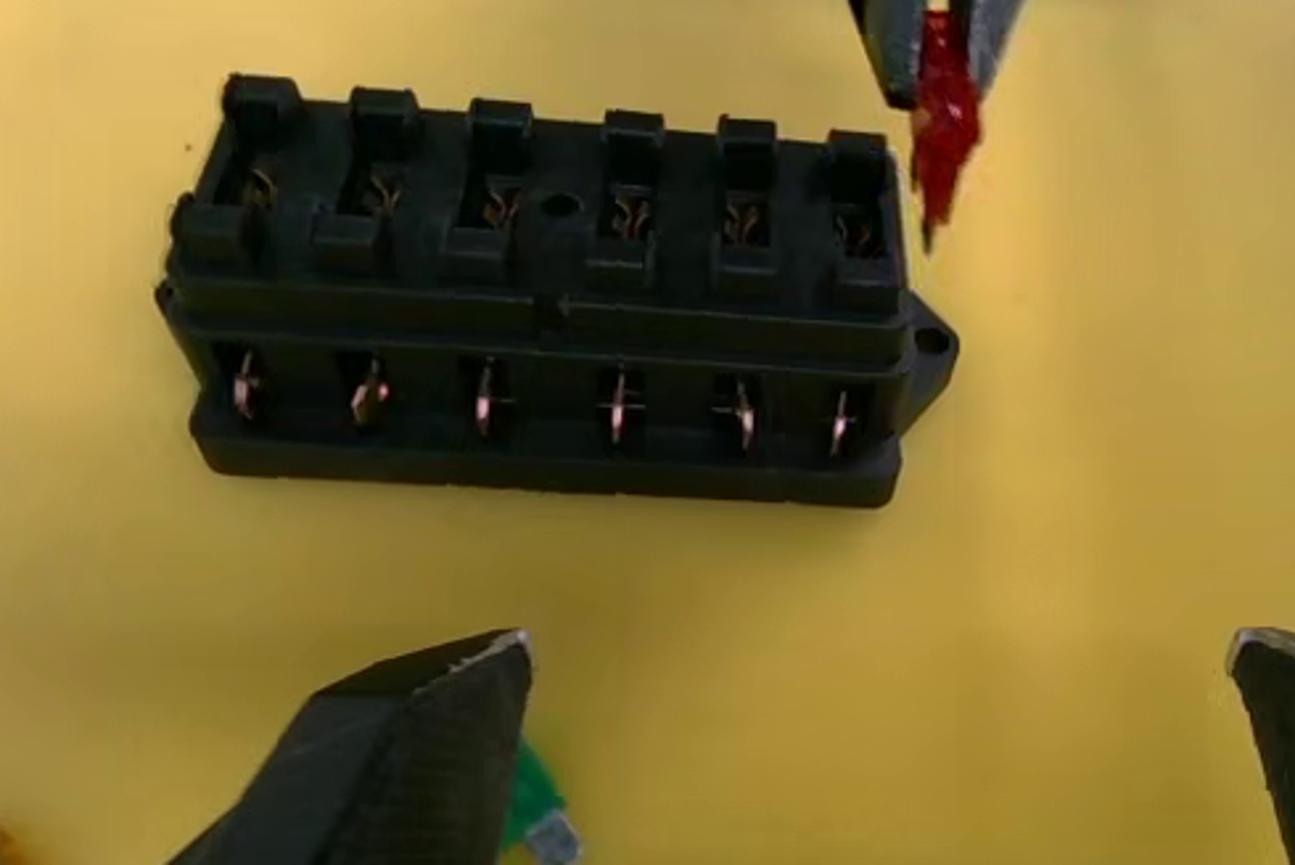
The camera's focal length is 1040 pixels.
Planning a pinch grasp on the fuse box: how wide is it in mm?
49
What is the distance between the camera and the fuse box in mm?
128
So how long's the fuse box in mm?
106
